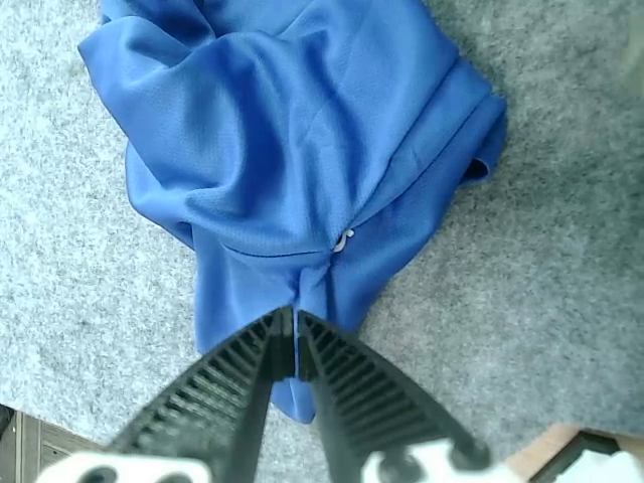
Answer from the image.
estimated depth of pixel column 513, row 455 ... 199 mm.
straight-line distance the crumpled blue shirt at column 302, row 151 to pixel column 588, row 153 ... 115 mm.
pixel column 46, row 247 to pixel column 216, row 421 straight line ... 270 mm.
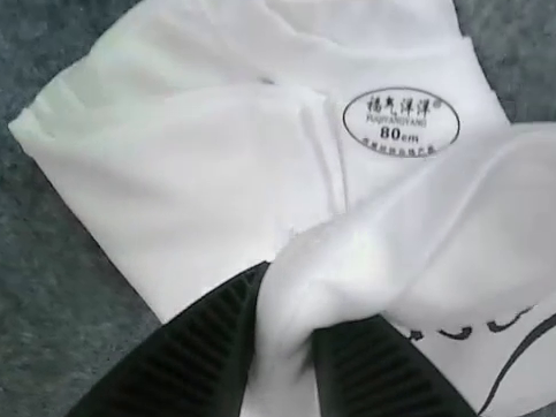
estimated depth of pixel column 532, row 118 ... 164 mm.
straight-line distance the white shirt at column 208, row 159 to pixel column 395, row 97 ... 54 mm.
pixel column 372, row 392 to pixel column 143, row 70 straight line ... 103 mm.
